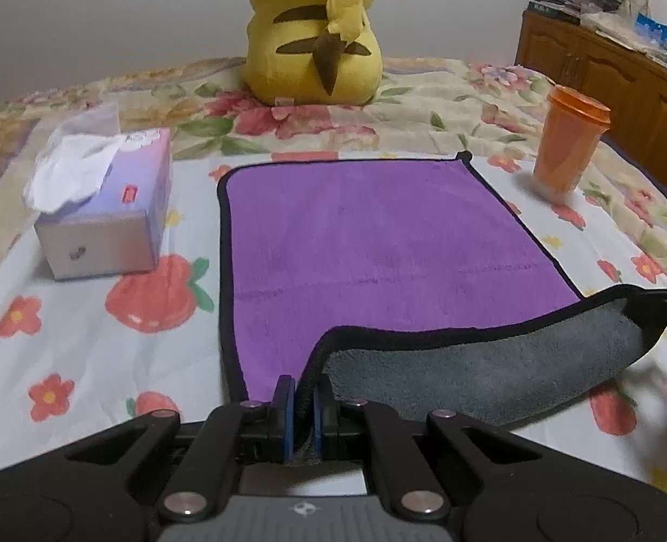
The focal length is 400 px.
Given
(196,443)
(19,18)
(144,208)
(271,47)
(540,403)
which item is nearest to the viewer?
(196,443)

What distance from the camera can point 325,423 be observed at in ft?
0.328

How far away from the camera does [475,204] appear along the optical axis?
38.8 centimetres

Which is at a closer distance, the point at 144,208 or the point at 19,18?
the point at 144,208

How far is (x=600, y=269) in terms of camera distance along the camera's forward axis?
341 mm

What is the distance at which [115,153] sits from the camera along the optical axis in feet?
0.950

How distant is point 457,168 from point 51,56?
1.582 m

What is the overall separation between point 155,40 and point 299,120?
1.132 m

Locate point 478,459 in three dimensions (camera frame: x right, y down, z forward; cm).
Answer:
(2.9, 3.7, 7.0)

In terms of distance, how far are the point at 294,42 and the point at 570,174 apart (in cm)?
42.9

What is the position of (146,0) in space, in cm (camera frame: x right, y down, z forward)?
(-66.6, -101.6, 111.6)

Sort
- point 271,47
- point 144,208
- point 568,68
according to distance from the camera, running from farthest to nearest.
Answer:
point 568,68 > point 271,47 > point 144,208

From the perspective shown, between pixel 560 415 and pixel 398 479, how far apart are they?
21.0 centimetres

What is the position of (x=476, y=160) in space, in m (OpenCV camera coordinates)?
(0.185, -0.143, 0.485)

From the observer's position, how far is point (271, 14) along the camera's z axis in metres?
0.546

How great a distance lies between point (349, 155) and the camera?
1.462ft

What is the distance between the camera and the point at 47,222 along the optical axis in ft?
0.740

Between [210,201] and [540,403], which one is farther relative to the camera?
[210,201]

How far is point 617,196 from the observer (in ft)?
1.721

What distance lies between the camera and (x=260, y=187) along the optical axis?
371 mm

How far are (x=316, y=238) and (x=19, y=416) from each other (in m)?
0.251

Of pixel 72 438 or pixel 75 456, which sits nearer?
pixel 75 456

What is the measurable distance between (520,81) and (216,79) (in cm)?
76.0
